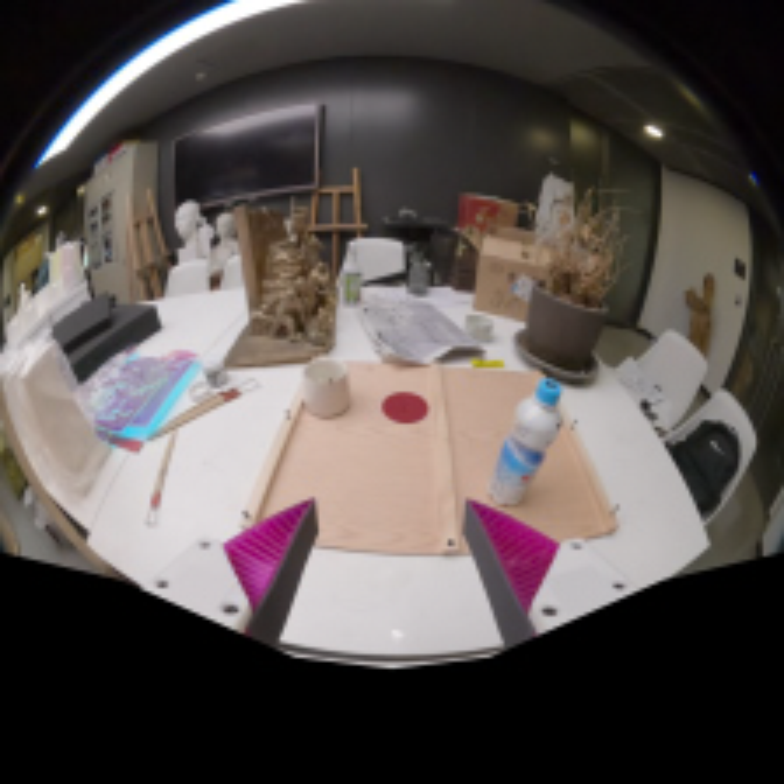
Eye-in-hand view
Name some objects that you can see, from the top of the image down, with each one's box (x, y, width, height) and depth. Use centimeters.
1. brown potted dried plant: [525, 189, 101, 182], 63.0 cm
2. cardboard box: [472, 228, 78, 94], 90.5 cm
3. white chair: [350, 238, 56, 46], 189.5 cm
4. clear plastic water bottle: [343, 245, 17, 59], 95.8 cm
5. white chair: [220, 256, 25, 34], 165.8 cm
6. white chair: [164, 259, 46, 39], 167.1 cm
7. newspaper: [360, 294, 123, 70], 86.3 cm
8. white cup: [466, 315, 28, 28], 81.6 cm
9. white cup: [301, 357, 49, 63], 52.0 cm
10. clear plastic water bottle: [490, 378, 70, 130], 32.1 cm
11. red round coaster: [382, 392, 45, 32], 59.2 cm

